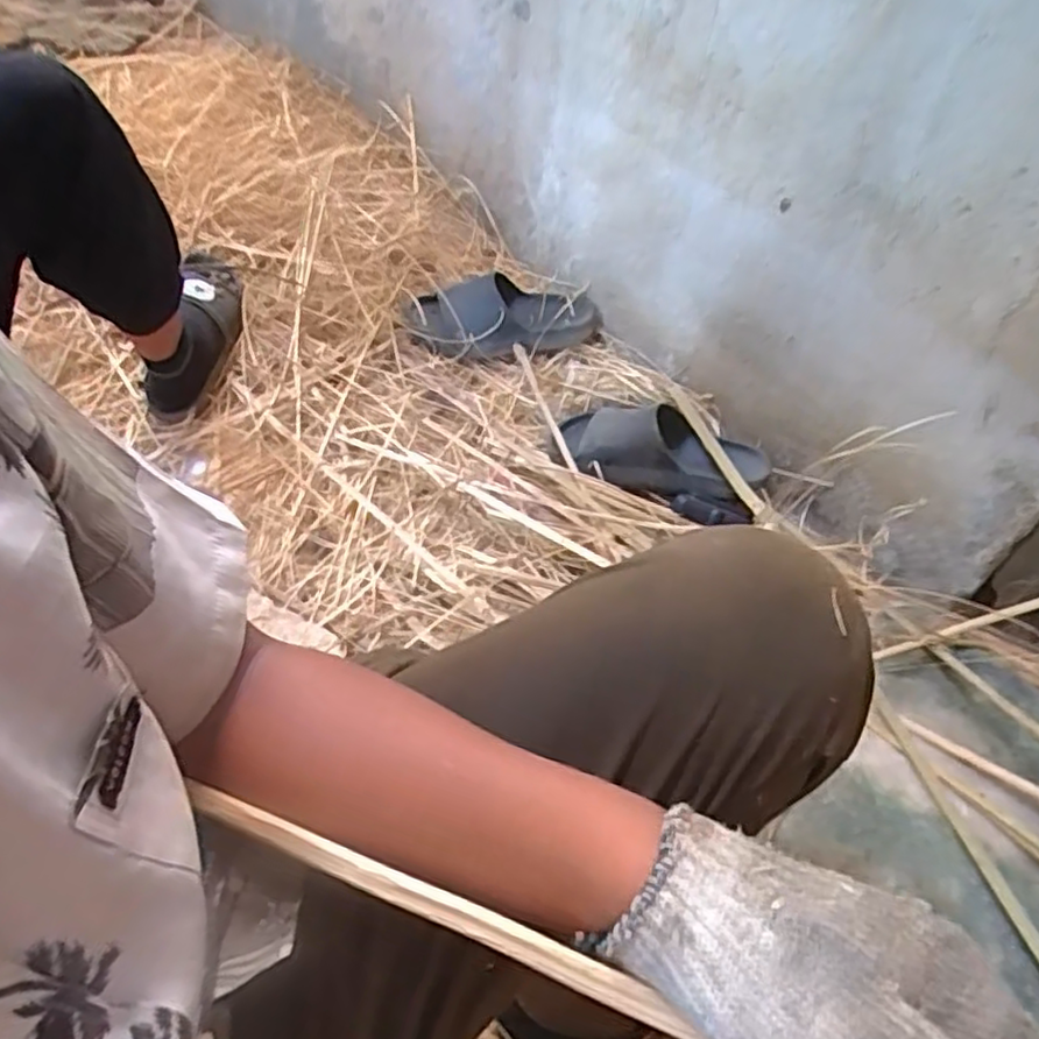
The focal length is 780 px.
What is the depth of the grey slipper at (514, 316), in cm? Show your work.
Edge pixels: (407, 327), (595, 303)
Actual size parallel to the image plane: about 27.9 cm
Apparent size = sqrt((595 - 407)^2 + (327 - 303)^2) = 190 px
Distance = focal length * actual size / apparent size = 780 * 27.9 / 190 = 114.5 cm
